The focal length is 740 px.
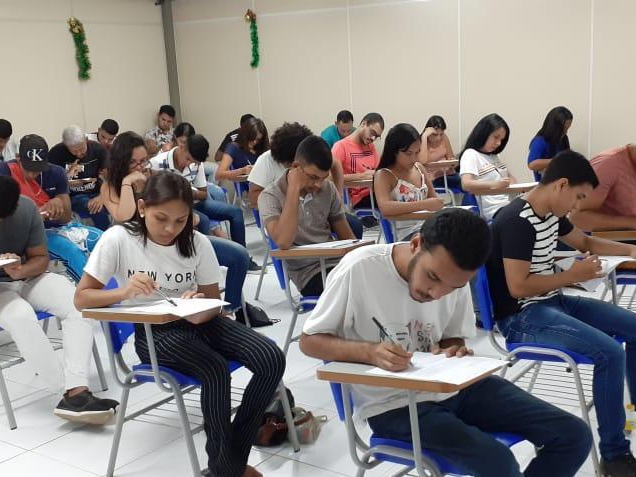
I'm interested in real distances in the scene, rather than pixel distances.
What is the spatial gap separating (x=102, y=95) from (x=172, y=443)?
6.79 m

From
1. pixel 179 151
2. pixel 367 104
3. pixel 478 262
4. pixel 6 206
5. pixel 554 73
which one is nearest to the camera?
pixel 478 262

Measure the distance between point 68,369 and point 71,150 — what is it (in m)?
3.21

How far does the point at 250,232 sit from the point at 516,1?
3.58 metres

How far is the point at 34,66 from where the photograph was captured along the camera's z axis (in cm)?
826

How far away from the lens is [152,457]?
3.00 m

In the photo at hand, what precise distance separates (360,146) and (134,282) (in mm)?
4197

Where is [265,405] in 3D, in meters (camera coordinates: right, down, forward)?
(-0.19, 0.60, 2.65)

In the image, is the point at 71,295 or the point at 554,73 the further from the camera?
the point at 554,73

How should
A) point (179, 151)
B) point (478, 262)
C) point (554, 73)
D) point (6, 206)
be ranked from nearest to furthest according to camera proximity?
point (478, 262), point (6, 206), point (179, 151), point (554, 73)

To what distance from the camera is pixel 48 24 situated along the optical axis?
837cm

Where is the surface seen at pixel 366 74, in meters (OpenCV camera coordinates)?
(0.55, -1.86, 8.34)

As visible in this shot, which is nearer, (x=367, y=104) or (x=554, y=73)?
(x=554, y=73)

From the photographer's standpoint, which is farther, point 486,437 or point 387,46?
point 387,46

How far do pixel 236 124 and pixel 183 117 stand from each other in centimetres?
94

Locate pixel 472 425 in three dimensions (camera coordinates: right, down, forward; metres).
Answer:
(0.44, 0.53, 2.07)

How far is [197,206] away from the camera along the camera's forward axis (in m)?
6.18

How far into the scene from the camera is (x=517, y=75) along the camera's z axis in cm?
726

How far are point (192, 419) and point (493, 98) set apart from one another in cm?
523

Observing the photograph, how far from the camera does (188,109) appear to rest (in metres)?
10.1

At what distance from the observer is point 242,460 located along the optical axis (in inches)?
102

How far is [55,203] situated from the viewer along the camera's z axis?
4.70m

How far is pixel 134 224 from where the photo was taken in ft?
9.52
